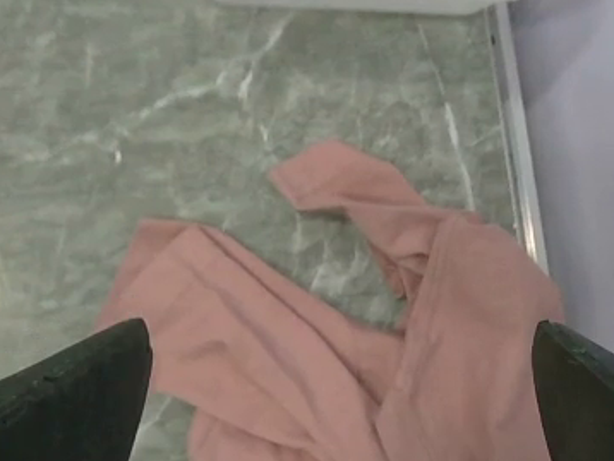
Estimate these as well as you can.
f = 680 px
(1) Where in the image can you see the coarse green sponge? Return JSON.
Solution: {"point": null}
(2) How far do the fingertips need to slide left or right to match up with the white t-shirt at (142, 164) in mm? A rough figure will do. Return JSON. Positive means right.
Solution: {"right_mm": null}
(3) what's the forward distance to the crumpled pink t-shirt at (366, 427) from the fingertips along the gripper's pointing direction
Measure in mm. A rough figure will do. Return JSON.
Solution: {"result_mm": 89}
